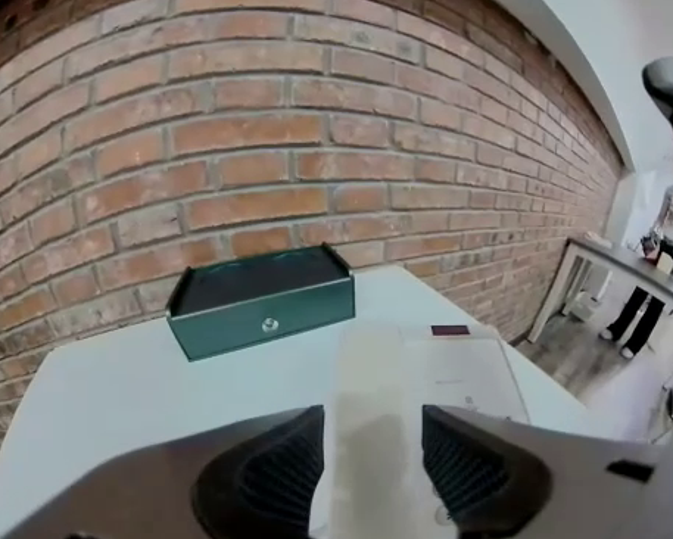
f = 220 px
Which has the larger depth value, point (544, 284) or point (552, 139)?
point (544, 284)
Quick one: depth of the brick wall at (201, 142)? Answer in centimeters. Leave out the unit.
30.1
